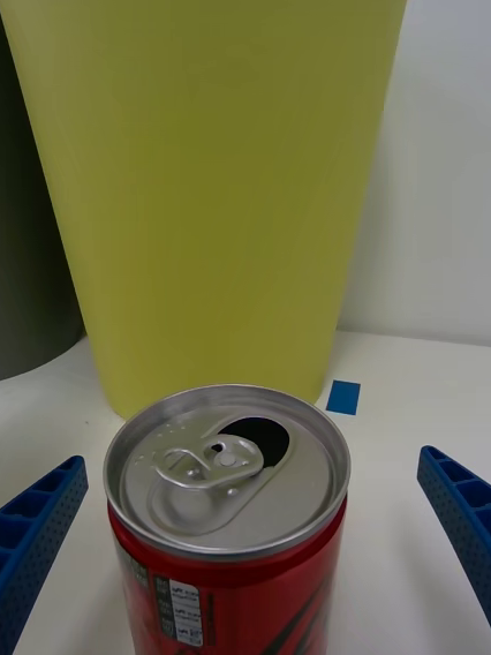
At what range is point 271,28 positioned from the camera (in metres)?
0.167

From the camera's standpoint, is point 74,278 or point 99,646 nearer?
point 99,646

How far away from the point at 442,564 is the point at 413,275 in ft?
0.758

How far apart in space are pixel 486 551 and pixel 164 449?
0.076 meters

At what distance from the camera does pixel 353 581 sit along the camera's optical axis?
0.180 meters

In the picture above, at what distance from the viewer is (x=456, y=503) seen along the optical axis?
0.116 m

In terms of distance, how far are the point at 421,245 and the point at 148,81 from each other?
24.8 cm

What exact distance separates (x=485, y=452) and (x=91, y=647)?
0.703ft

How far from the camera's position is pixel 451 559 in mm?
188

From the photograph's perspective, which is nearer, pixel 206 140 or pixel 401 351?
pixel 206 140

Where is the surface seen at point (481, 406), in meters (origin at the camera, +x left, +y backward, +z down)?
(-0.153, -0.289, 0.051)

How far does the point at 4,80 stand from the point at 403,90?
24.9 cm

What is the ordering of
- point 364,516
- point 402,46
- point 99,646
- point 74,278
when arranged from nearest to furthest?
point 99,646 < point 364,516 < point 74,278 < point 402,46

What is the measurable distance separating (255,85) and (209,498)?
0.156 metres

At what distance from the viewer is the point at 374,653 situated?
0.510 feet

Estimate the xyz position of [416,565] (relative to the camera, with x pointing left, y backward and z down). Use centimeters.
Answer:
(-7.2, -18.6, 10.0)

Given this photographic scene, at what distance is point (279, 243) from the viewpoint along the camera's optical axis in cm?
21.6

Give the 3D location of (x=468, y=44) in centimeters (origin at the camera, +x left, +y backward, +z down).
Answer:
(-14.3, -28.7, -18.2)

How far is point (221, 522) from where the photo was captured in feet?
0.270

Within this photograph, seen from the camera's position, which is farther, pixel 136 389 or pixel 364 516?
pixel 136 389

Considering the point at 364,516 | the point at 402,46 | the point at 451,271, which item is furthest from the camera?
the point at 451,271

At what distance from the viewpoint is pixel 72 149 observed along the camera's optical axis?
0.662 feet

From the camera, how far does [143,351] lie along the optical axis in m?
0.241
